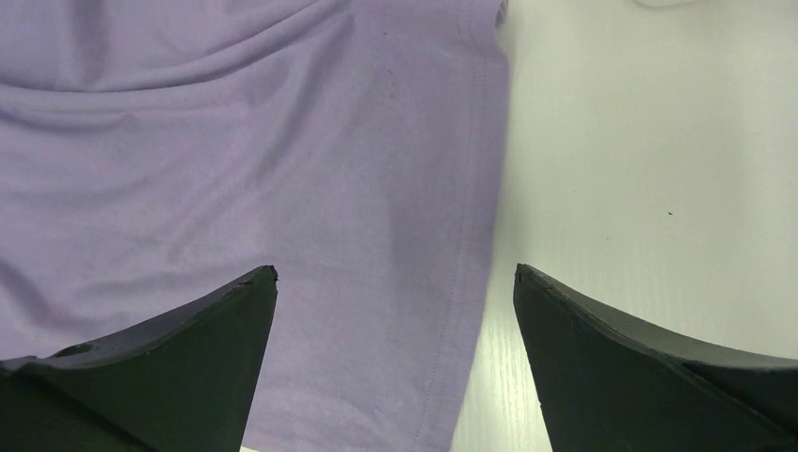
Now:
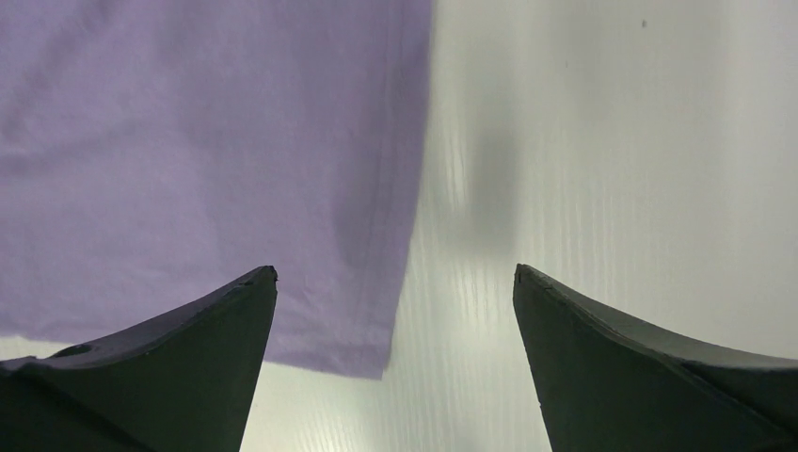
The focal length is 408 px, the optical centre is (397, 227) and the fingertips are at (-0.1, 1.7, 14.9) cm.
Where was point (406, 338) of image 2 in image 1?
out of view
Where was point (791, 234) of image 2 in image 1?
out of view
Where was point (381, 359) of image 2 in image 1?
out of view
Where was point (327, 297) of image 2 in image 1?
[393, 416]
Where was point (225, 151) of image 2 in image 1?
[326, 284]
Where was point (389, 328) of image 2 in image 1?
[445, 450]
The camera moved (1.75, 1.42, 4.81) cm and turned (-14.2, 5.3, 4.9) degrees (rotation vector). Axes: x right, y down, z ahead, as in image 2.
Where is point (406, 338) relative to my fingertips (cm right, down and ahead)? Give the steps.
Same point in image 1: out of view, so can't triangulate
Depth by eye ≈ 21.3 cm
Right of the camera = (x − centre x) × depth ÷ focal length = (406 − 397) × 21.3 ÷ 408 = 0.5 cm
Down from the camera = (y − centre y) × depth ÷ focal length = (338 − 227) × 21.3 ÷ 408 = 5.8 cm
Offset = (right, down, depth) − fingertips = (0.5, 5.8, 21.3) − (-0.1, 1.7, 14.9) = (0.6, 4.1, 6.4) cm
Would the fingertips close on that exact spot? no
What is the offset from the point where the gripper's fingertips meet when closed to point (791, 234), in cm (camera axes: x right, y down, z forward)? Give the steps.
Same point in image 1: out of view, so can't triangulate
Depth by eye ≈ 19.7 cm
Right of the camera ≈ 19.3 cm
Down from the camera ≈ 0.3 cm
Offset = (right, down, depth) − fingertips = (19.3, 0.3, 19.7) − (-0.1, 1.7, 14.9) = (19.4, -1.4, 4.8) cm
Would the fingertips close on that exact spot? no
